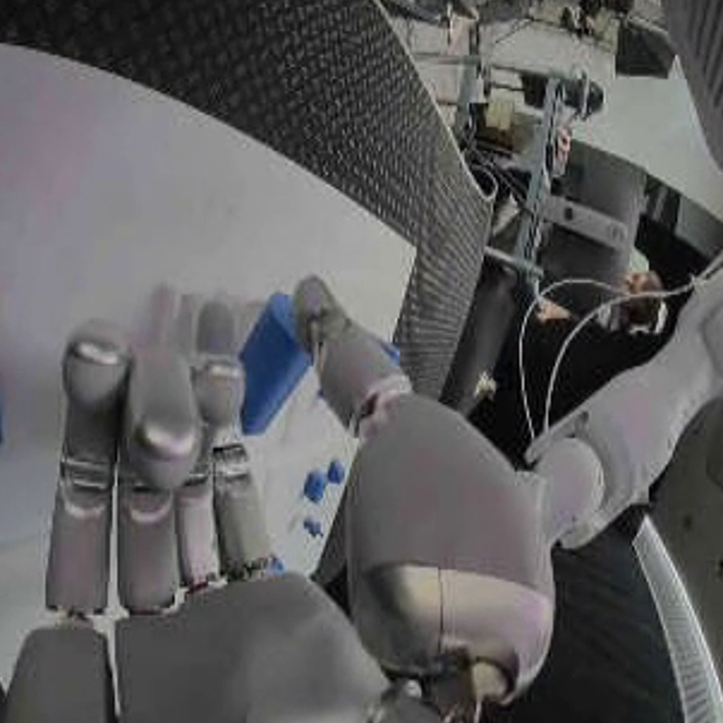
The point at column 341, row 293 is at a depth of 25 centimetres.
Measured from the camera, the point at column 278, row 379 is 16 centimetres away.
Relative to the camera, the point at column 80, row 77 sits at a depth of 7 centimetres.
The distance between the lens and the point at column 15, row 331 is 7 centimetres.
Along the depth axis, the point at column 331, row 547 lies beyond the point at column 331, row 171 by 24 centimetres.
